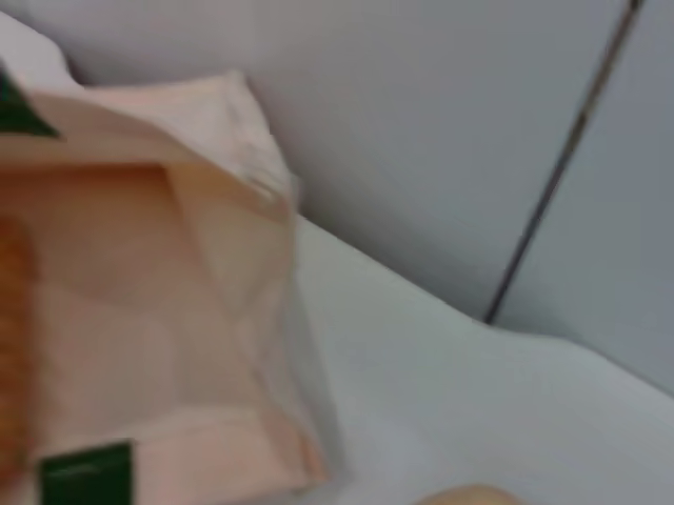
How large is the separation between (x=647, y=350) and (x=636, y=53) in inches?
6.09

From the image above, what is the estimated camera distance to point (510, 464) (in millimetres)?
300

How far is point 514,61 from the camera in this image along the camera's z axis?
286 millimetres

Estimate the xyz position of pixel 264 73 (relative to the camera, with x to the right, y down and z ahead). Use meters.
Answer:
(-0.048, -0.111, 0.391)

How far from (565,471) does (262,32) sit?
0.938ft

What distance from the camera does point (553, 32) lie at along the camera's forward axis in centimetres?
26.9

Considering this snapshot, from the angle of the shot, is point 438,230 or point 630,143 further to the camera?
point 438,230

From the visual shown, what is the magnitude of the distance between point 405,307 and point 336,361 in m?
0.056

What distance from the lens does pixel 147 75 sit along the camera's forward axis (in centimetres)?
45.8

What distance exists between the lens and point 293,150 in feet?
1.353

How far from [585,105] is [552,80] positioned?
0.059 ft

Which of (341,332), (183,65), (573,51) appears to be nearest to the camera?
(573,51)

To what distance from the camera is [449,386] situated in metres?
0.326

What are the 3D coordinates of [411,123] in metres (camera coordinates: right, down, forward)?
(0.036, -0.070, 0.341)

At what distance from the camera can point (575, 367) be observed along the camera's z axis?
0.344 metres

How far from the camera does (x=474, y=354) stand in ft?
1.123

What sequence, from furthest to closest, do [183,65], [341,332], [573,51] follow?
[183,65] → [341,332] → [573,51]

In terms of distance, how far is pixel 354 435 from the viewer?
0.298 meters

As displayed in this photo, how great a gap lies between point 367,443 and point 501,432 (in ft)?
0.223

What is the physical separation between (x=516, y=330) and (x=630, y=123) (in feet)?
0.484

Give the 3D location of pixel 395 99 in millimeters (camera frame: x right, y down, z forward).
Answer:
(27, -82, 339)

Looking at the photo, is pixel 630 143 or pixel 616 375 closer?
pixel 630 143

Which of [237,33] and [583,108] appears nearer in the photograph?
[583,108]
